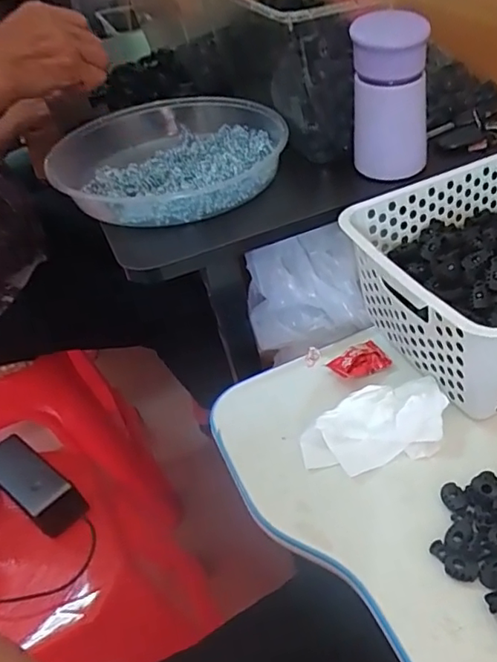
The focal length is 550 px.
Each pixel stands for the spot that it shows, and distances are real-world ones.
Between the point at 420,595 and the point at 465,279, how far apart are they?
0.241 m

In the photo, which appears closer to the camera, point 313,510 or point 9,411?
point 313,510

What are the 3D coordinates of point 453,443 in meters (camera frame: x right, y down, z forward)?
(0.166, 0.091, 0.411)

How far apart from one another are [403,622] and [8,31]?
0.664 meters

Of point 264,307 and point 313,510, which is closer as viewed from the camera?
point 313,510

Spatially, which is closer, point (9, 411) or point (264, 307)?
point (264, 307)

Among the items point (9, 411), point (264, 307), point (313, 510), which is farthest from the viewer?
point (9, 411)

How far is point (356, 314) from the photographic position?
55.9 cm

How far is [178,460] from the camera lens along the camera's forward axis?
1.356m

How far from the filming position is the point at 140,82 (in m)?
0.884

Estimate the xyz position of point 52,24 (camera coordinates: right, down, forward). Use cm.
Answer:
(-19.2, -31.6, 65.3)

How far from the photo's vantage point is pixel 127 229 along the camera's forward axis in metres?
0.573

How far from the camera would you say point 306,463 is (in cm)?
43.1

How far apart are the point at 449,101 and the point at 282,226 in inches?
11.43

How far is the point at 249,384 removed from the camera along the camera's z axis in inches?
20.33

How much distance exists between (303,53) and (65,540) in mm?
616

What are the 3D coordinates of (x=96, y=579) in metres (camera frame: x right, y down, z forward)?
(-0.153, 0.269, 0.620)

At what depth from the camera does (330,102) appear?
1.898 ft

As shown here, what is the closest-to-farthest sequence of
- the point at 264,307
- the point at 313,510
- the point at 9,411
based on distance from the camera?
the point at 313,510 → the point at 264,307 → the point at 9,411

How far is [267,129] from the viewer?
64.3 centimetres

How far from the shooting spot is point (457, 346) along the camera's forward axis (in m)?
0.380

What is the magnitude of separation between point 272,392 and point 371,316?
0.121m

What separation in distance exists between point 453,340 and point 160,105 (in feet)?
1.669
